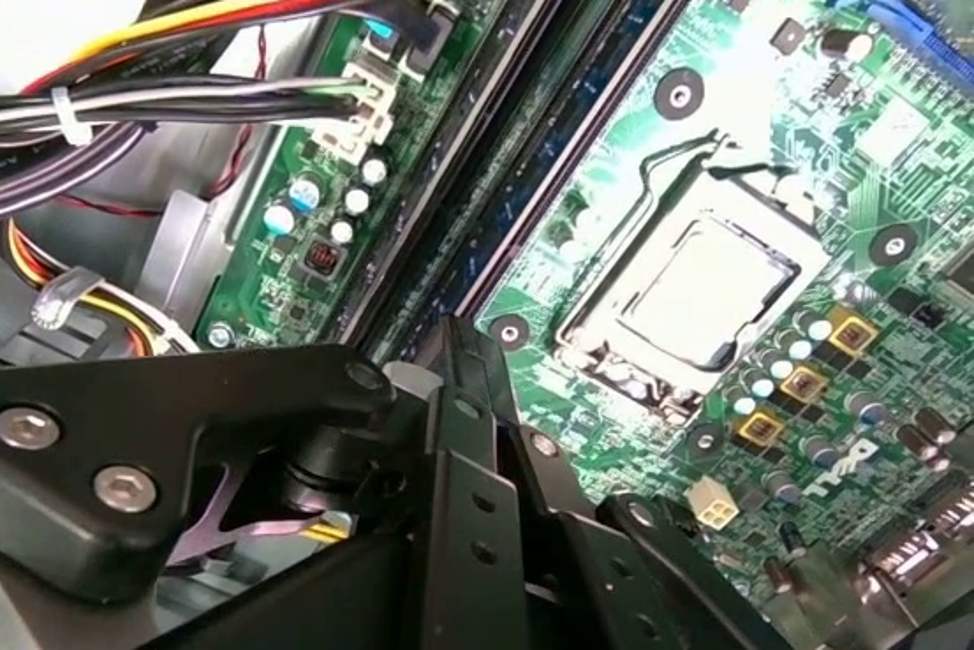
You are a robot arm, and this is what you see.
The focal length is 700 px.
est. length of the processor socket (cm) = 7.1
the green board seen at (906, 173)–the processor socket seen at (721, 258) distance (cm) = 4.9
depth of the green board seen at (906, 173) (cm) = 17.8
